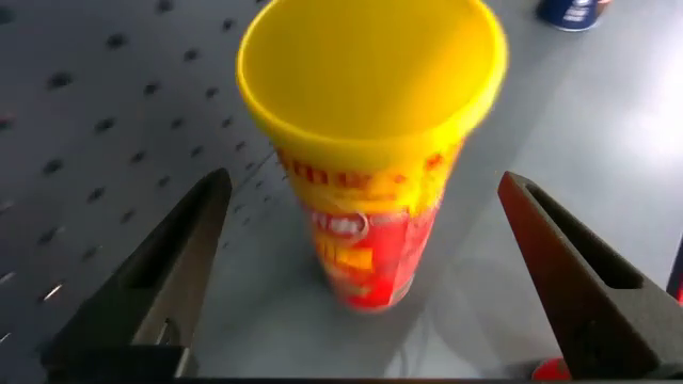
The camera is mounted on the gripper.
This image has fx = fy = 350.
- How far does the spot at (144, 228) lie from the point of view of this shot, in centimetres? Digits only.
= 20.1
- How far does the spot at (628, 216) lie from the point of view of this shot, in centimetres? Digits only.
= 25.9
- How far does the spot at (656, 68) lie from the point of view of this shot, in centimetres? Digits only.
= 33.2
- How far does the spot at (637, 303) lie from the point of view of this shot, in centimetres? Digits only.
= 7.1
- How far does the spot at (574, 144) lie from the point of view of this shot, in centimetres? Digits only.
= 29.8
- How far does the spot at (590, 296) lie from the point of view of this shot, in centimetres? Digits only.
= 7.7
